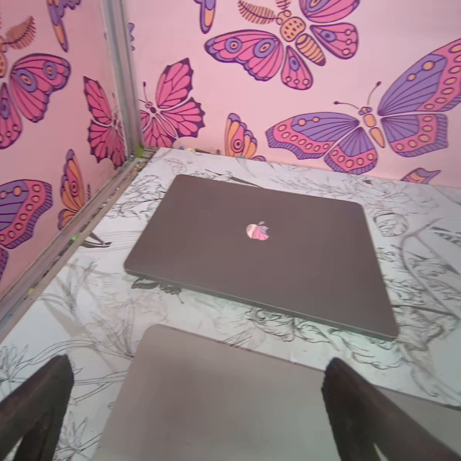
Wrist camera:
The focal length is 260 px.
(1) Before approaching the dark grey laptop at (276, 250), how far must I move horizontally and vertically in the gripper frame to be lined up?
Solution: 0.100m to the right; 0.092m down
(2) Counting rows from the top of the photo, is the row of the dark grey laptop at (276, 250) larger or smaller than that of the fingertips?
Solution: smaller
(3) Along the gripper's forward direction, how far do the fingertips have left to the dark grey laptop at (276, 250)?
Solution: ~0.227m
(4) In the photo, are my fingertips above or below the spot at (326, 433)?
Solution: above
